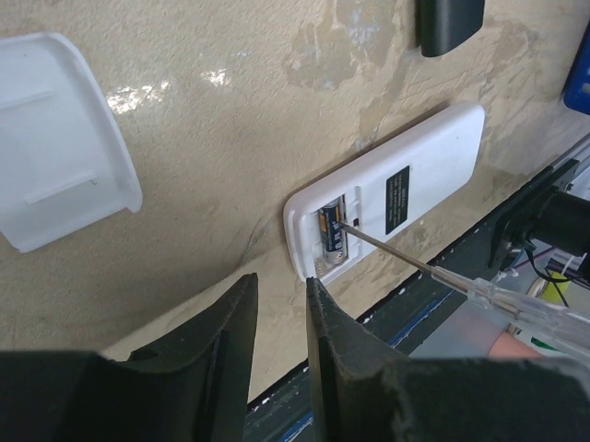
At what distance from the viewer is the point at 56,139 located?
9.0 centimetres

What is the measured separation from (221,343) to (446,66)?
0.18m

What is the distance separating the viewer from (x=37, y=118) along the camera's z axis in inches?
3.36

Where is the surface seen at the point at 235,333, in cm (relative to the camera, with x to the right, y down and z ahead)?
(-1.7, 2.8, 9.3)

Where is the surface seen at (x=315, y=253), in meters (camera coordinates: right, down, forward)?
(0.007, 0.014, 0.170)

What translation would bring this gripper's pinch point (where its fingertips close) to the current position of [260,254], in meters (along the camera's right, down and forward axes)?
(-0.010, -0.011, 0.014)

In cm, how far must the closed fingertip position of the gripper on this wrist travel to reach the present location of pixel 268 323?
5.3

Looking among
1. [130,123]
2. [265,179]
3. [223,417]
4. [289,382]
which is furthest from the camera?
[289,382]

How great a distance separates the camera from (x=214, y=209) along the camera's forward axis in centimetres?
13.4

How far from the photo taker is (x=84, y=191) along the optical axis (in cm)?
9.9

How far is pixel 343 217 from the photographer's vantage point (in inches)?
6.55

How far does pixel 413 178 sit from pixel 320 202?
0.200ft

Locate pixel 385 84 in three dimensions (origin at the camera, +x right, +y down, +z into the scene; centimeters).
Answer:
(3.9, -6.5, 16.6)

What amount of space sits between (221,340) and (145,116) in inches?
2.64

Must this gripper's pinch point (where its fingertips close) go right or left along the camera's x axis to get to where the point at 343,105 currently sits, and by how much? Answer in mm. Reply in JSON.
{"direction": "right", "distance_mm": 26}

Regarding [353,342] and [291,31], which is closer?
[353,342]

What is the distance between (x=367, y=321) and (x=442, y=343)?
0.22 metres

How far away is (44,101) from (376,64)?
0.12 m

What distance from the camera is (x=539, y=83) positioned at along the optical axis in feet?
0.95

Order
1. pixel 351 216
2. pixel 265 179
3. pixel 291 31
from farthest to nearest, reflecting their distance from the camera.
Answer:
pixel 351 216 → pixel 265 179 → pixel 291 31

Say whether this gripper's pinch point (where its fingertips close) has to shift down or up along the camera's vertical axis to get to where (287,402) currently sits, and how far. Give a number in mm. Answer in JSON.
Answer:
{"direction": "down", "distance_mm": 97}

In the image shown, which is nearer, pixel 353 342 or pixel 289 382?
pixel 353 342

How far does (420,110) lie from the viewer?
0.19 m

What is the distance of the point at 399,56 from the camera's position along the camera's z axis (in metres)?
0.16

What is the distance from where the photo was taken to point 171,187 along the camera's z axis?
119mm

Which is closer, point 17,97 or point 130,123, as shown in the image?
point 17,97
